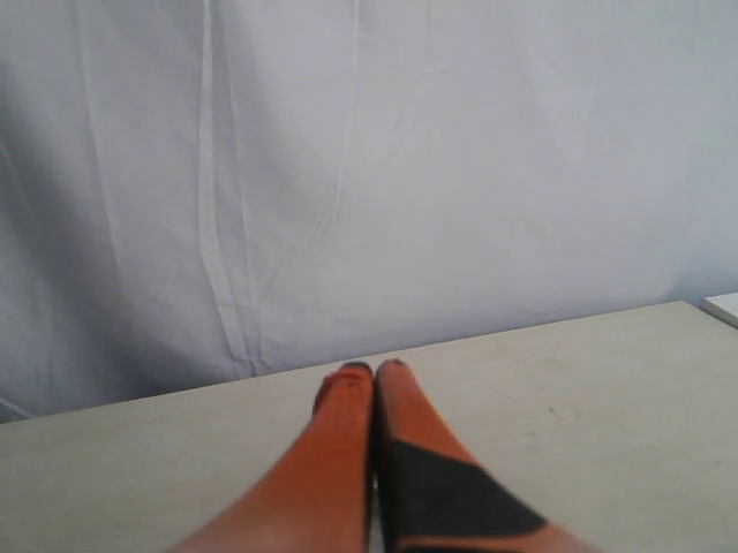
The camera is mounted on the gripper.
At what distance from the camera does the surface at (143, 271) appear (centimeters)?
Somewhere near 70.1 centimeters.

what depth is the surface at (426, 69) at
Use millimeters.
It's about 713 millimeters away.

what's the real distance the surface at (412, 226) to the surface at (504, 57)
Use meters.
About 0.254 meters apart.

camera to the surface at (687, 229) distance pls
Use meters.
It's about 0.985 meters away.

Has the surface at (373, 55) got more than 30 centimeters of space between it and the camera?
yes

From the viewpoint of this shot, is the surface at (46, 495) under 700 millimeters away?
yes

